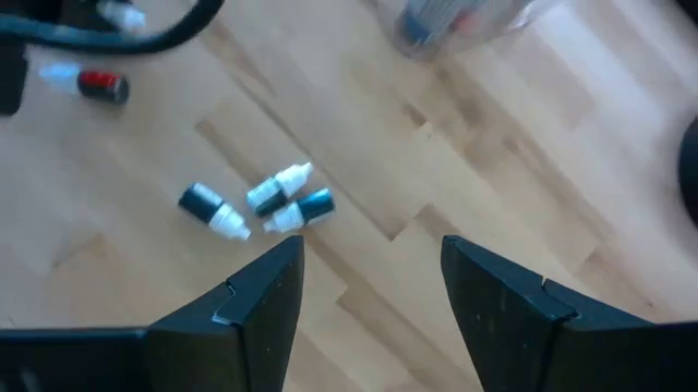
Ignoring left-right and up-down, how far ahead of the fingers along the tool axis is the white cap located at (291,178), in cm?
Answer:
13.4 cm
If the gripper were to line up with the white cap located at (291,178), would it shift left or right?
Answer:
left
